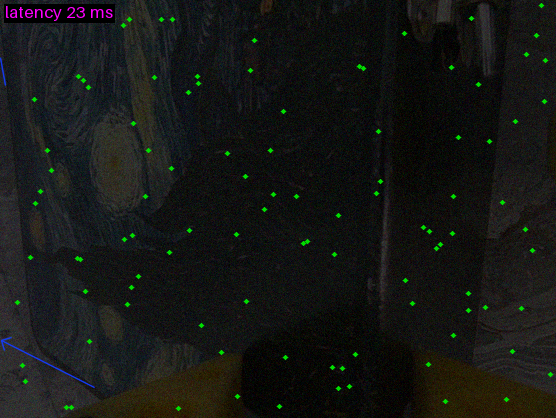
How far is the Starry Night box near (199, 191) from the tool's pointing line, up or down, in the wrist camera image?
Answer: Up 4.0 cm
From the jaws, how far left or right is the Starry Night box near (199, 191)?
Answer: Left 3.1 cm
